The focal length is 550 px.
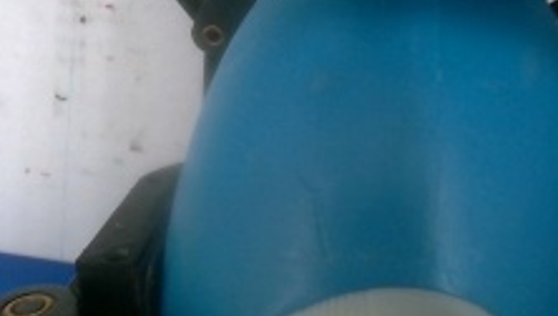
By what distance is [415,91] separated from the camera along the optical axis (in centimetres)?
6.7

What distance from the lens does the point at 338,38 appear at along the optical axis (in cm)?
7.1

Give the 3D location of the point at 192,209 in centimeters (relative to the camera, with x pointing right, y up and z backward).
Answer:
(-1.2, -0.7, -7.6)

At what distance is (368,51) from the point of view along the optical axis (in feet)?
0.227

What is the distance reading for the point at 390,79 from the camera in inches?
2.65

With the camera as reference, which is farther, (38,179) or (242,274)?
(38,179)

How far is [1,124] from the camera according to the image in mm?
322

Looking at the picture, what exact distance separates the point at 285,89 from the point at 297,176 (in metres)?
0.012

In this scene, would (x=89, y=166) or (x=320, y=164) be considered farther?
(x=89, y=166)

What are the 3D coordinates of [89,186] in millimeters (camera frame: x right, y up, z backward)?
(-114, -17, -330)

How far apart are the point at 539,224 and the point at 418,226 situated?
1.7 centimetres

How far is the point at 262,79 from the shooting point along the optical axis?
0.074m

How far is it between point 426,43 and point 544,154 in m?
0.021

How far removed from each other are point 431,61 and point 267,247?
3.1 centimetres

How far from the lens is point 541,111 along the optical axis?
0.231ft

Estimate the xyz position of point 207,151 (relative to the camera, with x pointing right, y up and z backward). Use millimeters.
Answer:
(-10, 1, -77)

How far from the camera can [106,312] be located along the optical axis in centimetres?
7.5

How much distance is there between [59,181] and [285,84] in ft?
0.957

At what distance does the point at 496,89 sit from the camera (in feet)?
0.226

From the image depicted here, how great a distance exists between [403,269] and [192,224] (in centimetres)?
3.0

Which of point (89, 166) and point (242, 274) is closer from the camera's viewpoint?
point (242, 274)
